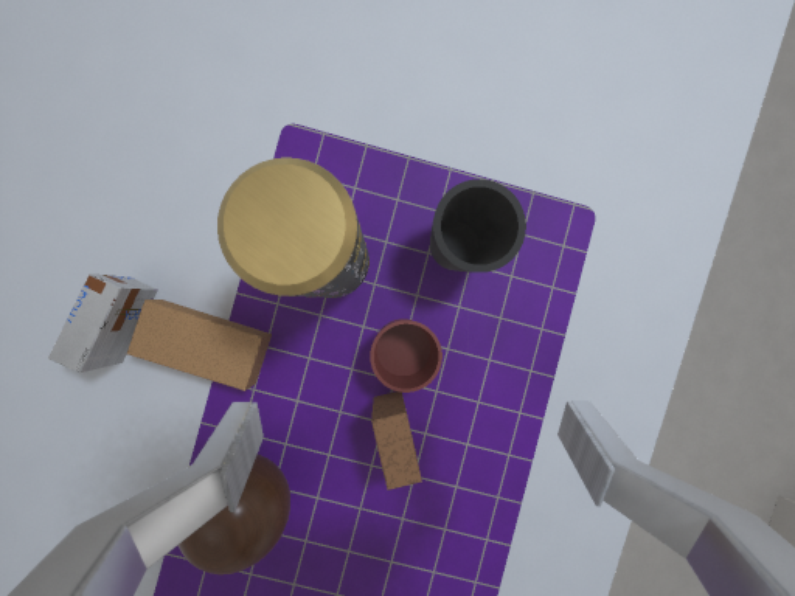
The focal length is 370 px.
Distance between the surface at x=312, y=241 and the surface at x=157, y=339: 17 cm
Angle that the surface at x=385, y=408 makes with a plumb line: 0 degrees
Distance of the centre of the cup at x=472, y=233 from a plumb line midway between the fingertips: 9 cm
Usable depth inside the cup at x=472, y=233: 6 cm
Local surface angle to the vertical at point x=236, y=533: 67 degrees
